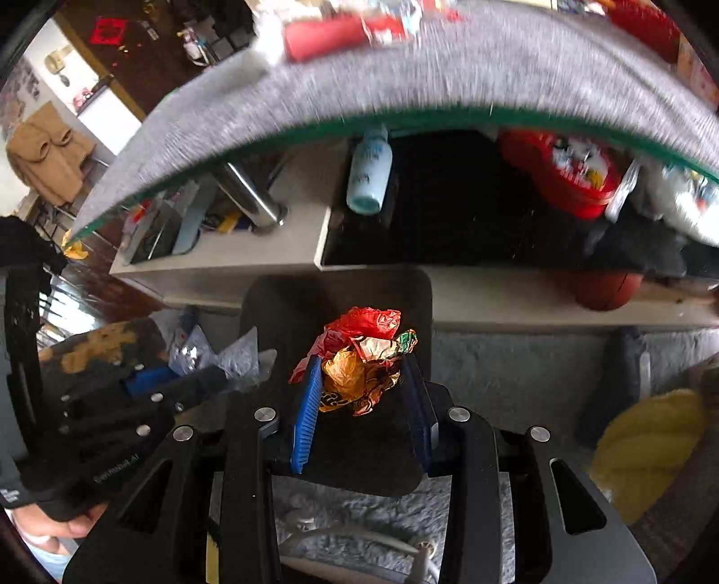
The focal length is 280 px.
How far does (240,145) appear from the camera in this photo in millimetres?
119

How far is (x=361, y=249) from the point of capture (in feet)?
0.902

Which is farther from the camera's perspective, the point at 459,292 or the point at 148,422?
the point at 459,292

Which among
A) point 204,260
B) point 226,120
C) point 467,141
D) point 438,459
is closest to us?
point 438,459

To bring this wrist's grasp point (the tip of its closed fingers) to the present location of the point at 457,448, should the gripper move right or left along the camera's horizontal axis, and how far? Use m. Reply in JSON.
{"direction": "right", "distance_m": 0.027}

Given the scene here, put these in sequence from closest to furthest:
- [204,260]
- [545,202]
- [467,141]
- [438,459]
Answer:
[438,459] < [545,202] < [467,141] < [204,260]

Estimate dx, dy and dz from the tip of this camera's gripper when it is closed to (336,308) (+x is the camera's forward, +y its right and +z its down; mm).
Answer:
(122, -22, -25)

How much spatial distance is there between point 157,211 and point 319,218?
1.274 ft

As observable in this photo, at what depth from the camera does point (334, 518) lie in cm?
34.7

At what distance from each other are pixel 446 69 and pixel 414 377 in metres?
0.144

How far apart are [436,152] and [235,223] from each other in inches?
10.64

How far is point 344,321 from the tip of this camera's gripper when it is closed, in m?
0.026

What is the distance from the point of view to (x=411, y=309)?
0.225 meters

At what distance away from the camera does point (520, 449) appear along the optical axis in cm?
6.4

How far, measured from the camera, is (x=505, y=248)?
9.23 inches

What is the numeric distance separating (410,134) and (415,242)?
0.174 m

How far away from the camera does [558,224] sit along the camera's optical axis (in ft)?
0.738

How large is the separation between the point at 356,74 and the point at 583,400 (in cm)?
49.7

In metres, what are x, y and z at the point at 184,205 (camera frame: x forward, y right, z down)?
(0.386, -0.298, -0.153)

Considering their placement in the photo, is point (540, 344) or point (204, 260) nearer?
point (204, 260)

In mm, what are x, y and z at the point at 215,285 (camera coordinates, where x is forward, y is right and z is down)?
(401, -230, -16)

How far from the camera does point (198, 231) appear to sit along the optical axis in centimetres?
34.9

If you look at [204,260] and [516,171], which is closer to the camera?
[516,171]

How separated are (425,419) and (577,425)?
424 millimetres

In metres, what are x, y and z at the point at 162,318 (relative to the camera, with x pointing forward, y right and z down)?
(0.631, -0.549, 0.064)

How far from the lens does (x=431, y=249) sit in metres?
0.254

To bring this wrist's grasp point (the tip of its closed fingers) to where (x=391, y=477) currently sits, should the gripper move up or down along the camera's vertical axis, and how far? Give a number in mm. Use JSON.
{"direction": "down", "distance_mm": 99}
